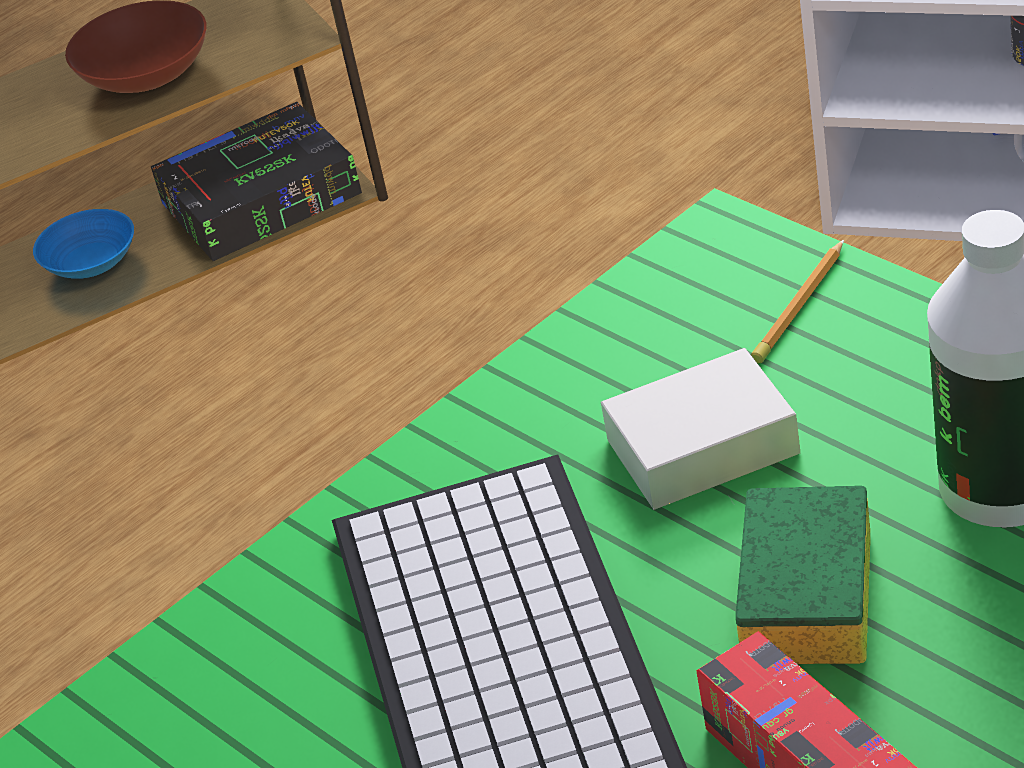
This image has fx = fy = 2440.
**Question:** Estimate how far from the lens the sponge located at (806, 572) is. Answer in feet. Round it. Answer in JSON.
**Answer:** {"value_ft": 4}

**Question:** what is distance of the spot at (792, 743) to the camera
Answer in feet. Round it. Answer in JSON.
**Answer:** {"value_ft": 4}

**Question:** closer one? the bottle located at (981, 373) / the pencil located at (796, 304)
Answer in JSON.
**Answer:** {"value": "bottle"}

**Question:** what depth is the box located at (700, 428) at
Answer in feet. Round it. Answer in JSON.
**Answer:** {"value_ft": 4}

